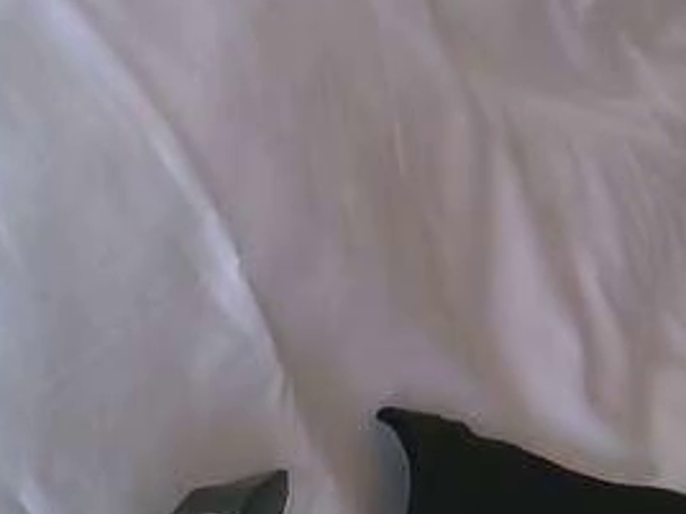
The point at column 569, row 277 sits 38.5 cm from the camera.
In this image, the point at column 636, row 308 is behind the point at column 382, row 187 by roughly 14.9 cm.
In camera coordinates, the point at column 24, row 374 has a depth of 17.8 cm.
